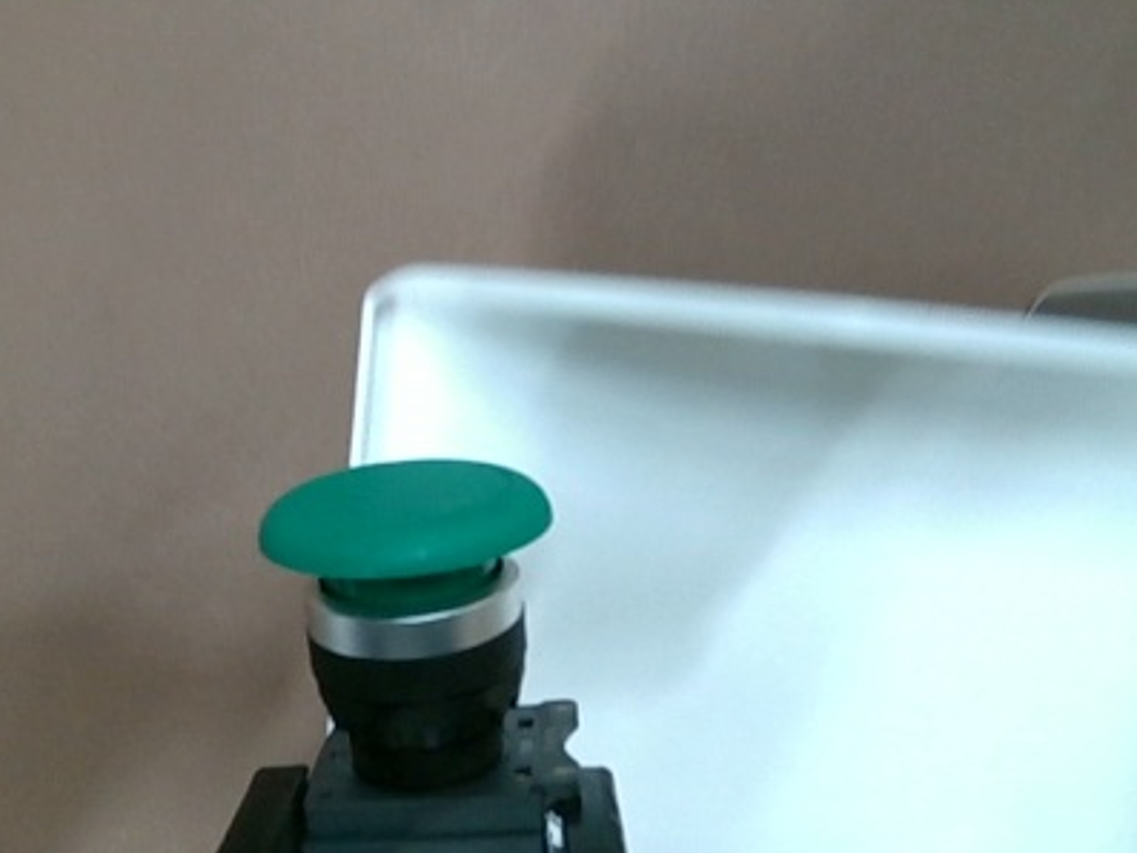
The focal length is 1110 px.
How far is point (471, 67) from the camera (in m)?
0.283
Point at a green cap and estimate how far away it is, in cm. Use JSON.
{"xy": [408, 525], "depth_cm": 13.8}
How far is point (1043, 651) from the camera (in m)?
0.261
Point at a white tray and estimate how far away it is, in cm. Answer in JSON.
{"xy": [929, 591], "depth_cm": 26.6}
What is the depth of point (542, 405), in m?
0.276
